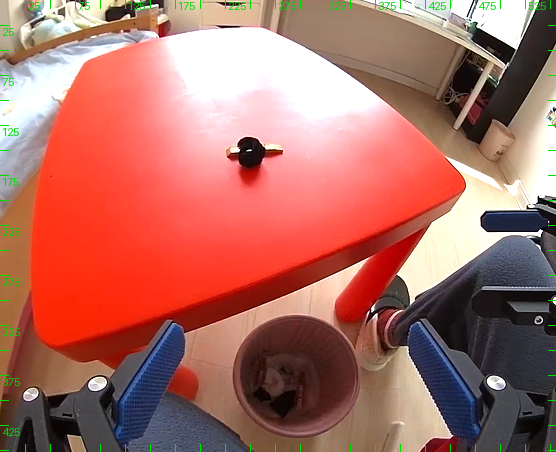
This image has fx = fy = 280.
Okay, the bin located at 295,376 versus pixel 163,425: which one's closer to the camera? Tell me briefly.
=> Should be pixel 163,425.
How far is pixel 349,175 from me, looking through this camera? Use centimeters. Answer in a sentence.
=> I'd say 28.5 centimeters.
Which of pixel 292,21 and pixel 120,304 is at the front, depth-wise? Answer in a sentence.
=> Pixel 120,304 sits closer.
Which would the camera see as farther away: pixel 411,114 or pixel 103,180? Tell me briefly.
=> Pixel 411,114, I'd say.
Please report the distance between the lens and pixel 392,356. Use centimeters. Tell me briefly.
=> Depth: 61.9 centimeters.
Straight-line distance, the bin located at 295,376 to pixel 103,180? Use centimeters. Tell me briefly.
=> Best guess: 53.5 centimeters.
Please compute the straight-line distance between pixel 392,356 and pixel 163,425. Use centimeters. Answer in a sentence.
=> The distance is about 64.2 centimeters.
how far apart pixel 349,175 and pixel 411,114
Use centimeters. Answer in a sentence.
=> It's about 155.7 centimeters.
